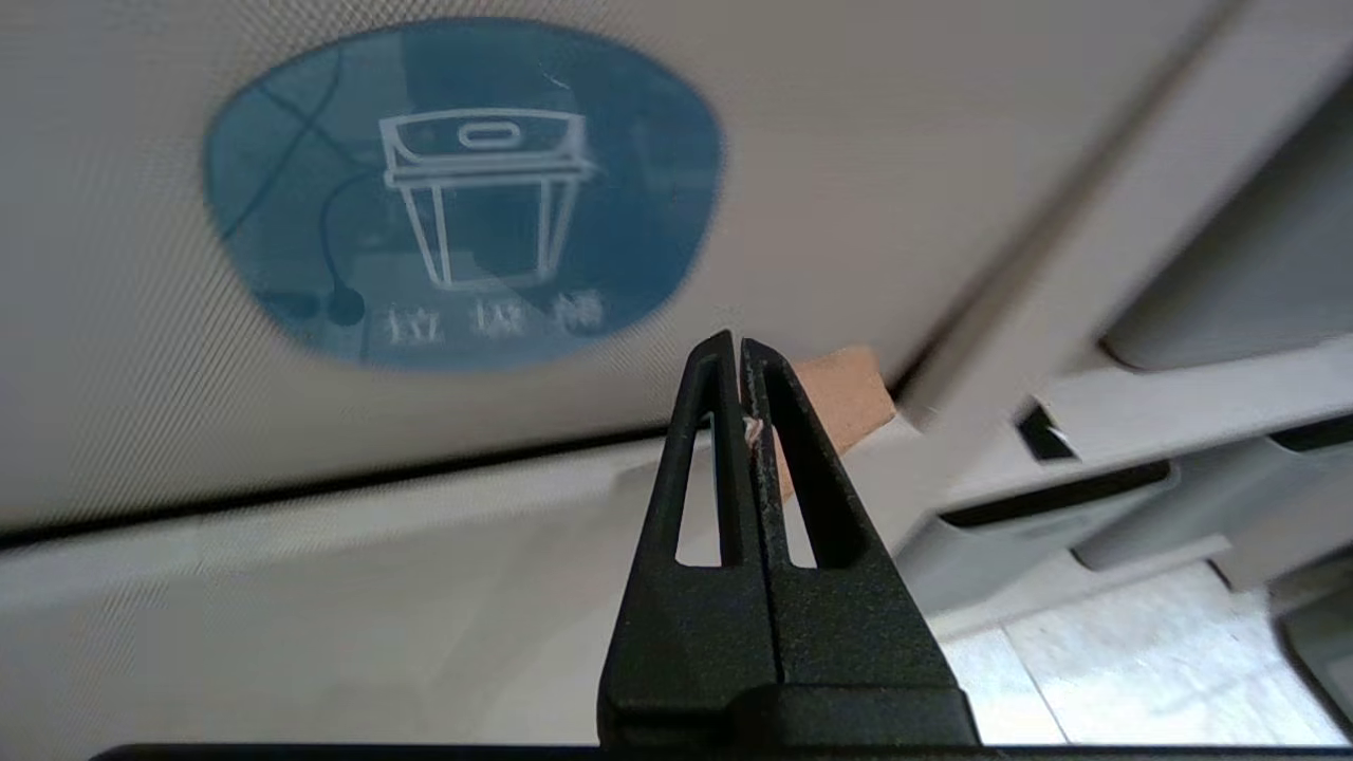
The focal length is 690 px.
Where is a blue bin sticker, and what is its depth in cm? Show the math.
Position in the image: (462, 165)
Opposite edges: (206, 195), (715, 195)
Size in pixels = 715 - 206 = 509 px
Physical size: about 10.0 cm
Depth = focal length * physical size / size in pixels = 690 * 10.0 / 509 = 13.6 cm
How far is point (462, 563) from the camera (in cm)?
23.6
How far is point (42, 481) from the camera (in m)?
0.163
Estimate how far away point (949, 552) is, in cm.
60.9
